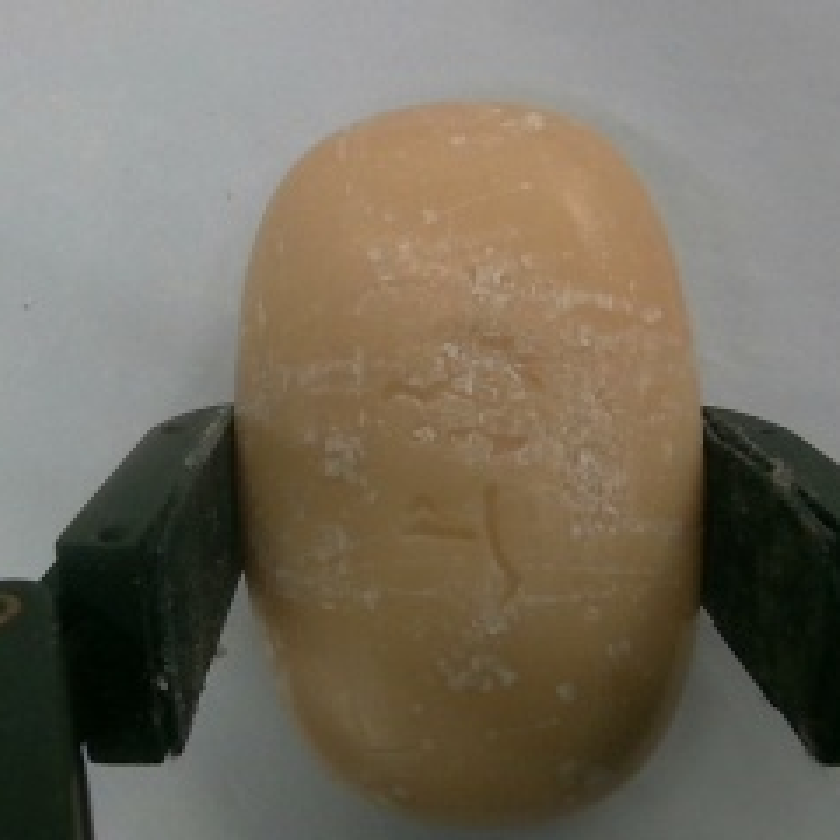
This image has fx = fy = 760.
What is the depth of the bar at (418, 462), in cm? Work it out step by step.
True size ≈ 4.8 cm
Edge pixels: (243, 462), (701, 462)
Apparent size = 701 - 243 = 458 px
Distance = focal length · true size / apparent size = 760 · 4.8 / 458 = 8.0 cm
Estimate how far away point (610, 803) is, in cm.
10.9
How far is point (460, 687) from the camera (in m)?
0.074
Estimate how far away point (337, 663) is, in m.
0.077
